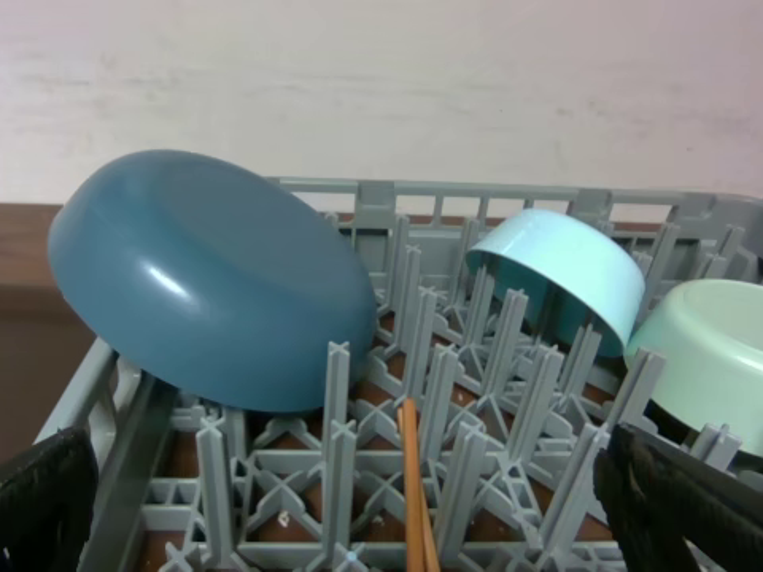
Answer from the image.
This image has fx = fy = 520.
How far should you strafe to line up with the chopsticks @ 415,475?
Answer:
Right by 1.5 inches
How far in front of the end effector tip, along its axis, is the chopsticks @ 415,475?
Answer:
5.0 inches
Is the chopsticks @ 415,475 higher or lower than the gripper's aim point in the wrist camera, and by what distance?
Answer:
Down by 5.0 inches
